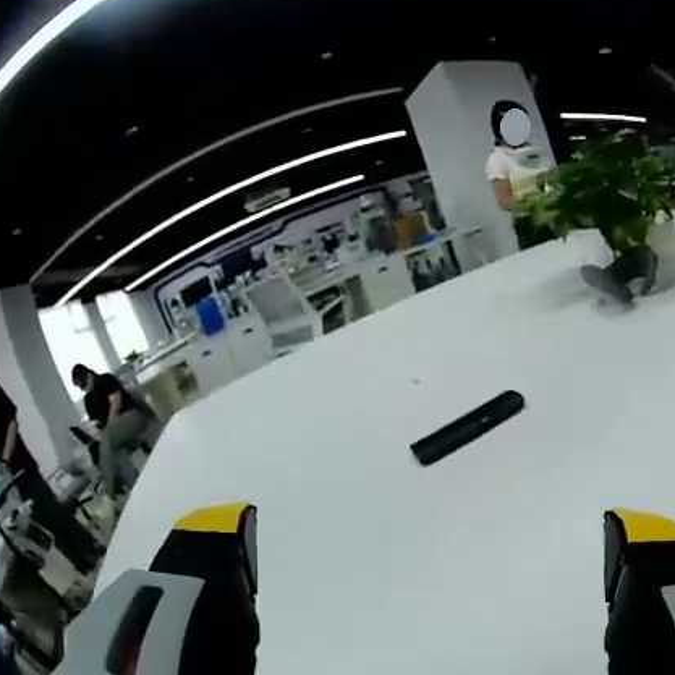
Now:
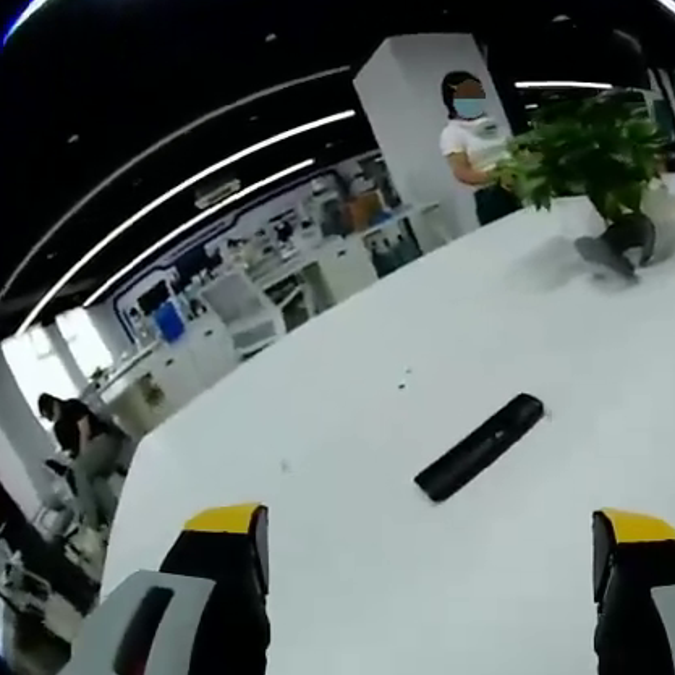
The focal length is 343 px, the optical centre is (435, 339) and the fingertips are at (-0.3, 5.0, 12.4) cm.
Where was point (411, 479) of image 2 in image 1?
[408, 448]
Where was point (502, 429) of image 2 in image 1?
[487, 416]
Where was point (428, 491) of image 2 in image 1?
[419, 456]
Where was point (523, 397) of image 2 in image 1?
[509, 393]
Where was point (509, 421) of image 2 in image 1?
[493, 410]
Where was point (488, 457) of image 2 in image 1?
[473, 435]
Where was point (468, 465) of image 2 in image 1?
[455, 440]
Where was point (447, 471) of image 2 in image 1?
[437, 444]
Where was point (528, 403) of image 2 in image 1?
[512, 398]
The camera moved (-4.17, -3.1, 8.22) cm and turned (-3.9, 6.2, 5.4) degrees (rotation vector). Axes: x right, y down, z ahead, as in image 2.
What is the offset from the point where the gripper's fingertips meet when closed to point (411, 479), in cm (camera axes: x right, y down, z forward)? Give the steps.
Match in image 1: (408, 448)
Lens distortion: too large to triangulate
Depth by eye ≈ 32.9 cm
Right of the camera ≈ -2.4 cm
Down from the camera ≈ 14.3 cm
From the fingertips = (right, down, depth) - fingertips = (-2.4, 14.3, 32.9) - (-0.3, 5.0, 12.4) = (-2.1, 9.3, 20.5) cm
Would the fingertips close on that exact spot? no
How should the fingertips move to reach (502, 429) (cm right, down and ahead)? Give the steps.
Match in image 1: (487, 416)
Lens distortion: small
Without the rotation = (487, 416) rotated by (3.9, -6.2, -5.4) degrees = (455, 388)
Disparity in x = 455 - 502 = -47 px
Pixels from centre = 455 - 435 = 20 px
Depth = (focal length · move right - pixels from centre · move ahead) / disparity = (343 · (-4.17) - 20 · 8.22) / (-47) = (-1430.31 - 164.4) / (-47) = -1594.71 / (-47) = 33.9 cm
Right of the camera ≈ 6.9 cm
Down from the camera ≈ 9.2 cm
From the fingertips = (right, down, depth) - fingertips = (6.9, 9.2, 33.9) - (-0.3, 5.0, 12.4) = (7.2, 4.2, 21.5) cm
Would the fingertips close on that exact spot? no
